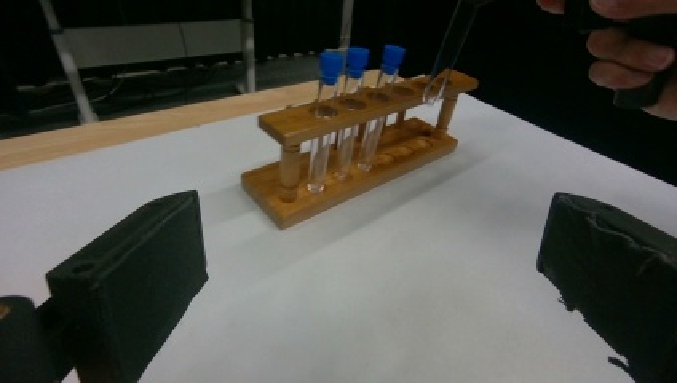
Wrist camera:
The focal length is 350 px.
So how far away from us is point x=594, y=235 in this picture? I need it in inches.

2.8 inches, roughly.

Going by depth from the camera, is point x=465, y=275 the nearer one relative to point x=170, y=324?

No.

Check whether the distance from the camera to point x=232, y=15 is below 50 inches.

No.

